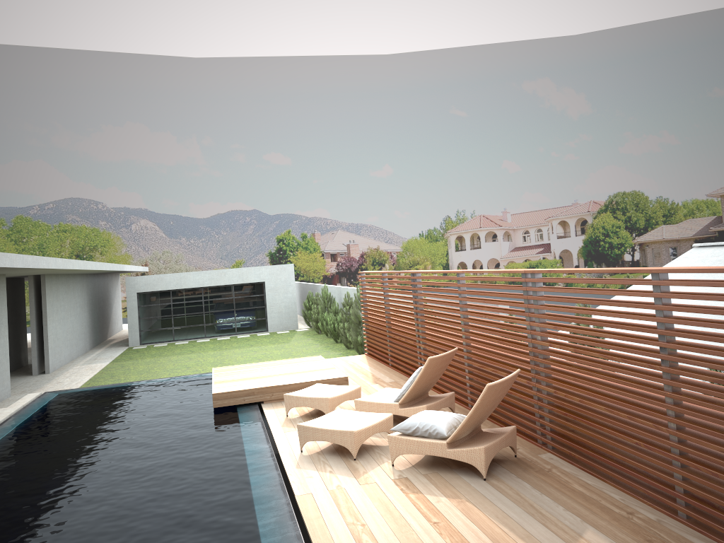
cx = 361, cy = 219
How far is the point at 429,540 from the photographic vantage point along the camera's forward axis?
4.32 meters

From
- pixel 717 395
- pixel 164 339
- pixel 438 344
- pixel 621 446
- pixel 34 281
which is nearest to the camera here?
pixel 717 395

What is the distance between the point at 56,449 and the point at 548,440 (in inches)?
226

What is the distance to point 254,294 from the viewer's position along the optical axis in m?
26.3

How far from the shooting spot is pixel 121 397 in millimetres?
10573

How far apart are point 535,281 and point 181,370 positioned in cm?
1359

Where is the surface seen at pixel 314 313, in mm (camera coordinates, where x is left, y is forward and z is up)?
(1826, 23909, -3617)

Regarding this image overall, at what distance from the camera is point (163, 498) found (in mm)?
5578

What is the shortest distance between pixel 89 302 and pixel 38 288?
6153 millimetres

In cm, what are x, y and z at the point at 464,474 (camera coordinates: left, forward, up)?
(-91, 554, -227)

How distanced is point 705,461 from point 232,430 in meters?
5.44

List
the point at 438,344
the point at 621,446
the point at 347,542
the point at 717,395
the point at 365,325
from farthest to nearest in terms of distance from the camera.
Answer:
the point at 365,325, the point at 438,344, the point at 621,446, the point at 347,542, the point at 717,395

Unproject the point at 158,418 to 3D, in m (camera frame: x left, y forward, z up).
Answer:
(2.86, 8.76, -2.80)

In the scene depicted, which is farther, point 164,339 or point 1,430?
point 164,339

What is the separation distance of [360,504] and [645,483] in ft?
7.24

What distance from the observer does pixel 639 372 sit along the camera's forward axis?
4.62 metres

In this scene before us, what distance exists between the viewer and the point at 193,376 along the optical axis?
1217 centimetres

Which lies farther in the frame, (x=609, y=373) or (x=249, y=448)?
(x=249, y=448)

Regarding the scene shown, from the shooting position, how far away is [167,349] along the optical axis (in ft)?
75.0

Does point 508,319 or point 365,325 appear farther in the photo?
point 365,325

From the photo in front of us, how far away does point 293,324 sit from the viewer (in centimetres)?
2647

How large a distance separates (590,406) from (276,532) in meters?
2.83

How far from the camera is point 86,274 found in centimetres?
2515
